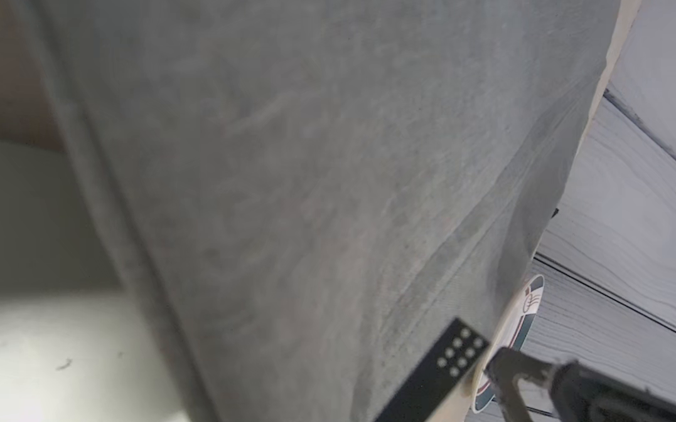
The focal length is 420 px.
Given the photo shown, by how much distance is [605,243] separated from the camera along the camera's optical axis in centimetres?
62.7

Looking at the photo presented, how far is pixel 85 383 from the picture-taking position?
0.10m

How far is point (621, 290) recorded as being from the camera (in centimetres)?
62.5

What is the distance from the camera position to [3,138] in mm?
76

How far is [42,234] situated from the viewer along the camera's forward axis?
83mm

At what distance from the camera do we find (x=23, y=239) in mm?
80

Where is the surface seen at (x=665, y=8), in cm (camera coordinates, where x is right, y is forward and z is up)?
(38.3, 59.7, 22.4)

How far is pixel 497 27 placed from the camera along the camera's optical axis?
0.435ft

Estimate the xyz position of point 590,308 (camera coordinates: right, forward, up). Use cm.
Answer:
(33.9, 63.5, -12.8)

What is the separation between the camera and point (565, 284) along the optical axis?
640mm

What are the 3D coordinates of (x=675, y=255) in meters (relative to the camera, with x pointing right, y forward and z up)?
(0.420, 0.609, -0.057)

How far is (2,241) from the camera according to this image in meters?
0.08
